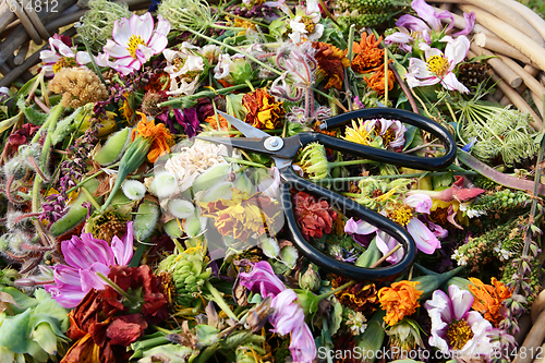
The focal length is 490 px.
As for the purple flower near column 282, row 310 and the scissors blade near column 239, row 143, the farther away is the scissors blade.
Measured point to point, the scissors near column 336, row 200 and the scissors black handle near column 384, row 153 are 0.051 m apart.
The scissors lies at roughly 0.335 m from the camera.
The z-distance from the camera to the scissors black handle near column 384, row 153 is 0.349 m.
